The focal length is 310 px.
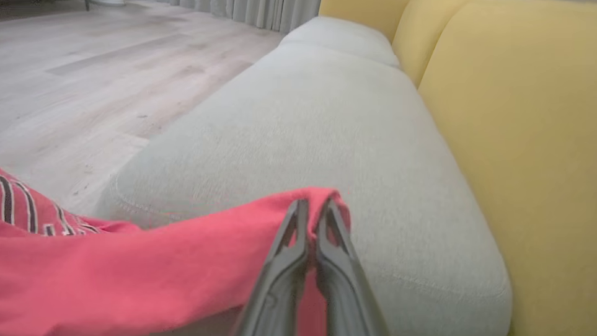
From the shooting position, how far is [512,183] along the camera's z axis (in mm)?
487

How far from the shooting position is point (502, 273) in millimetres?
376

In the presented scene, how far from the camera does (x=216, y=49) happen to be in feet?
7.30

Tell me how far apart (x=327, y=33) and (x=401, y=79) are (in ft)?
2.15

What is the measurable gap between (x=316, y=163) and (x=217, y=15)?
3.46 metres

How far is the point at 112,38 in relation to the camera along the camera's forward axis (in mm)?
1982

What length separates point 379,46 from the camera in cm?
160.3

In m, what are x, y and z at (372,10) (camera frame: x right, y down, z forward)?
(0.543, -1.155, 2.273)

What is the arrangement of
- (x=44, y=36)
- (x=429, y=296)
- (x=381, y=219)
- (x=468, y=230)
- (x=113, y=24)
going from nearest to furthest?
(x=429, y=296), (x=381, y=219), (x=468, y=230), (x=44, y=36), (x=113, y=24)

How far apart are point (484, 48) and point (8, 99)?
62.17 inches

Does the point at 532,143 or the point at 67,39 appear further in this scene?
the point at 67,39

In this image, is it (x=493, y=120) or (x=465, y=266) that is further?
(x=493, y=120)

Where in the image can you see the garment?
[98, 271]

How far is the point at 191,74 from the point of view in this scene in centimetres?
172.5

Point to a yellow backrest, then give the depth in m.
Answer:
(581, 153), 0.375 m

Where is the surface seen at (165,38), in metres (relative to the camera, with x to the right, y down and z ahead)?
(-0.941, -0.917, 2.227)

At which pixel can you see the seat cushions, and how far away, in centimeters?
(315, 122), 55.5 centimeters

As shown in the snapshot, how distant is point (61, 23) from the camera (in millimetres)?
2030

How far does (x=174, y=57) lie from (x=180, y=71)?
254mm

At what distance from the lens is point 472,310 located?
0.34 meters
